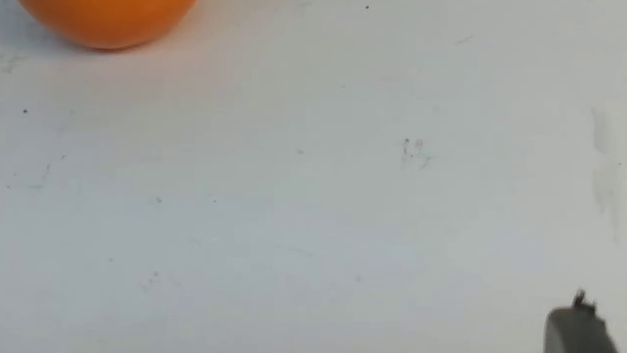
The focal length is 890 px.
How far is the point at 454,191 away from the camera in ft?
0.986

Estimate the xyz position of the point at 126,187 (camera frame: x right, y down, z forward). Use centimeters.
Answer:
(-6.4, 0.4, 30.8)

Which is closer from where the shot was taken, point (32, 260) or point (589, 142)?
point (32, 260)

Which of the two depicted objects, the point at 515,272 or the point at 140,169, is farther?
the point at 140,169

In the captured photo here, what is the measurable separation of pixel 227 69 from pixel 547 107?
12.3 centimetres

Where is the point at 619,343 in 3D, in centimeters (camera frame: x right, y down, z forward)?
(8.7, 4.8, 25.6)

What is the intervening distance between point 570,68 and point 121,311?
0.192m

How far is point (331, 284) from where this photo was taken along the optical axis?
274mm

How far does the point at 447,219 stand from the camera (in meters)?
0.292

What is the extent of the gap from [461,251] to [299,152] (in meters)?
0.070

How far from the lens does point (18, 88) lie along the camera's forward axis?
1.143ft

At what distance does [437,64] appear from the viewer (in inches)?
13.80

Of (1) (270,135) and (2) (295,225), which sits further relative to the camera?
(1) (270,135)

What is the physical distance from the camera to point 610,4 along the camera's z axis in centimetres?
37.6

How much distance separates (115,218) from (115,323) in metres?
0.044

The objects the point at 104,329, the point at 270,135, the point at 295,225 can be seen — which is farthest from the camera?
the point at 270,135

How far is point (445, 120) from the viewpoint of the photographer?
327 mm

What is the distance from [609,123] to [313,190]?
0.364ft

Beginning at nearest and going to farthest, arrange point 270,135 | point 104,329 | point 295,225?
point 104,329, point 295,225, point 270,135

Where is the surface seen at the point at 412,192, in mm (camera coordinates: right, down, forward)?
(33, 5, 301)

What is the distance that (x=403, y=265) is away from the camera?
278mm

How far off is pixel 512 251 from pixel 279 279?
73 mm

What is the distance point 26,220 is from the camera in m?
0.298
